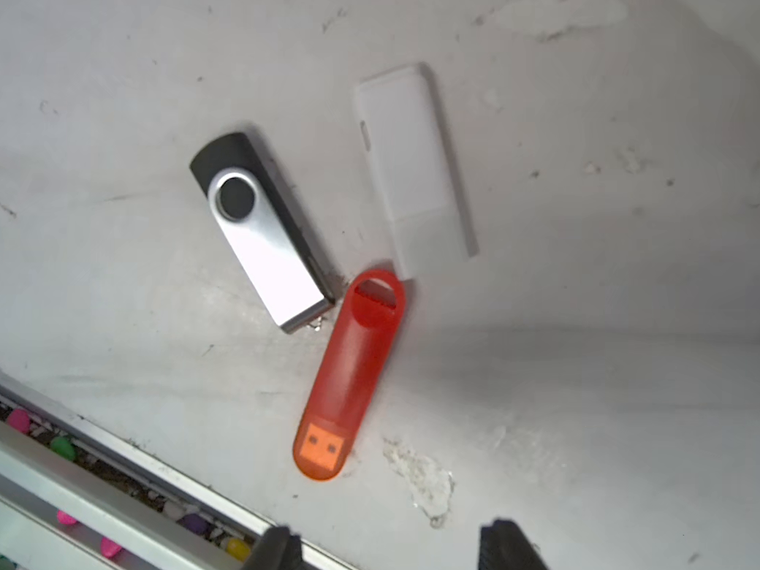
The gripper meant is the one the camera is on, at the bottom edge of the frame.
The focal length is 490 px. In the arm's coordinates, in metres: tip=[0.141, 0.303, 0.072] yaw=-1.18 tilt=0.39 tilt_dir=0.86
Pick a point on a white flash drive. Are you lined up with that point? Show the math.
White flash drive: pixel (415, 167)
Spot straight below the gripper: (422, 429)
Error right in the picture ≈ -0.002 m
Error up in the picture ≈ 0.072 m
Picture right, in the arm's axes = (cos(yaw), sin(yaw)) = (cos(-1.18), sin(-1.18)) = (0.381, -0.925)
Picture up, in the arm's axes = (-sin(yaw), cos(yaw)) = (0.925, 0.381)
Move = error right × picture right + error up × picture up = -0.002 × (0.381, -0.925) + 0.072 × (0.925, 0.381) = (0.066, 0.029) m
Target = tip + move = (0.141, 0.303) + (0.066, 0.029) = (0.207, 0.332) m
Distance to move = √(0.066² + 0.029²) = 0.072 m
Lined up (within 0.02 m)? 0.072 ≥ 0.02, so no
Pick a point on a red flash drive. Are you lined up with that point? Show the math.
Red flash drive: pixel (349, 373)
Spot straight below the gripper: (422, 429)
Error right in the picture ≈ -0.021 m
Error up in the picture ≈ 0.017 m
Picture right, in the arm's axes = (cos(yaw), sin(yaw)) = (cos(-1.18), sin(-1.18)) = (0.381, -0.925)
Picture up, in the arm's axes = (-sin(yaw), cos(yaw)) = (0.925, 0.381)
Move = error right × picture right + error up × picture up = -0.021 × (0.381, -0.925) + 0.017 × (0.925, 0.381) = (0.008, 0.026) m
Target = tip + move = (0.141, 0.303) + (0.008, 0.026) = (0.149, 0.329) m
Distance to move = √(0.008² + 0.026²) = 0.027 m
Lined up (within 0.02 m)? 0.027 ≥ 0.02, so no
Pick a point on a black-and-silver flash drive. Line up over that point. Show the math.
Black-and-silver flash drive: pixel (261, 229)
Spot straight below the gripper: (422, 429)
Error right in the picture ≈ -0.045 m
Error up in the picture ≈ 0.055 m
Picture right, in the arm's axes = (cos(yaw), sin(yaw)) = (cos(-1.18), sin(-1.18)) = (0.381, -0.925)
Picture up, in the arm's axes = (-sin(yaw), cos(yaw)) = (0.925, 0.381)
Move = error right × picture right + error up × picture up = -0.045 × (0.381, -0.925) + 0.055 × (0.925, 0.381) = (0.034, 0.063) m
Target = tip + move = (0.141, 0.303) + (0.034, 0.063) = (0.175, 0.366) m
Distance to move = √(0.034² + 0.063²) = 0.072 m
Lined up before moving (within 0.02 m)? 0.072 ≥ 0.02, so no
